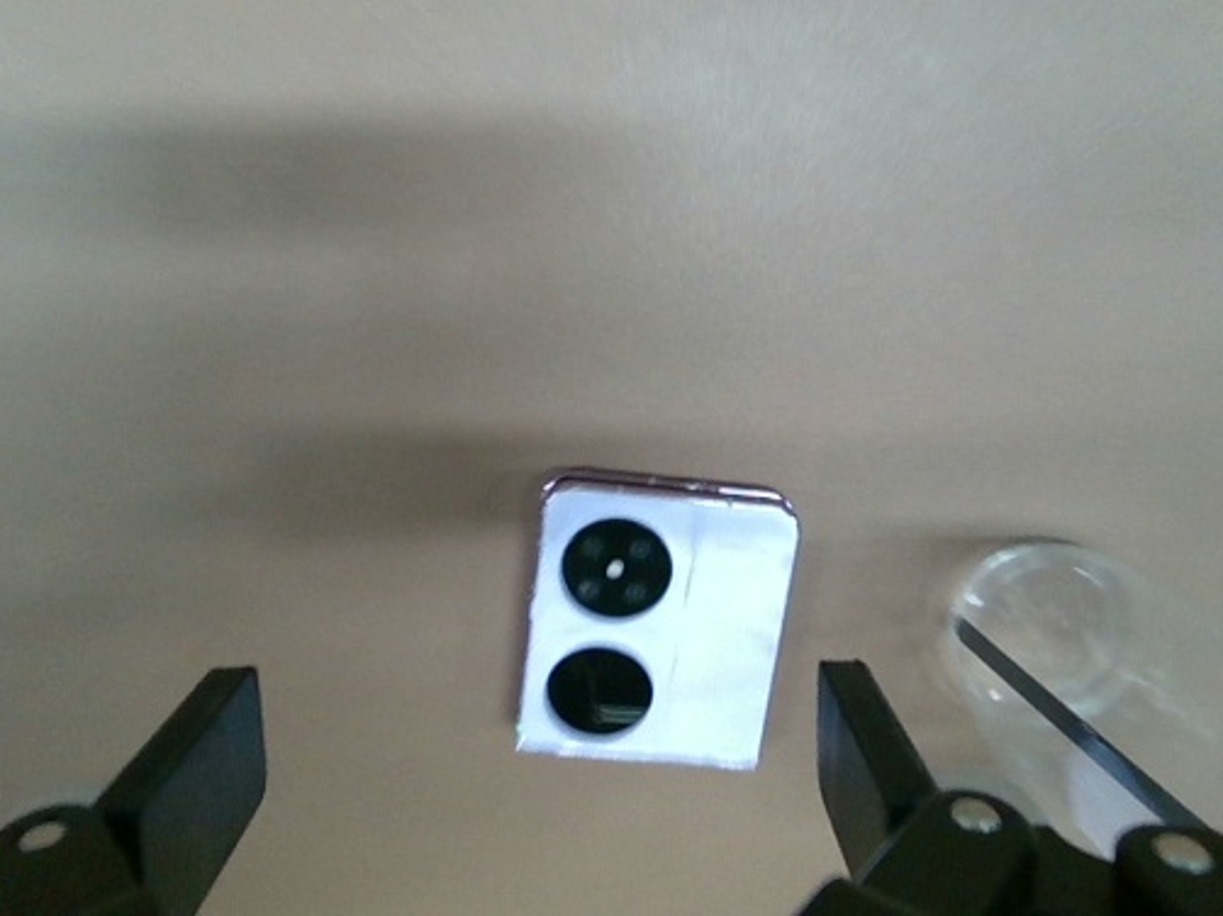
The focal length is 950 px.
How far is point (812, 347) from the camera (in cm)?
27.1
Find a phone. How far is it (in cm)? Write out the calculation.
Pixel: (651, 615)
Opposite edges: (529, 607), (781, 635)
Size in pixels = √((781 − 529)² + (635 − 607)²) = 254 px
True size ≈ 7.4 cm
Depth = focal length × true size / size in pixels = 950 × 7.4 / 254 = 27.7 cm
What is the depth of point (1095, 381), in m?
0.276
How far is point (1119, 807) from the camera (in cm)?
26.4
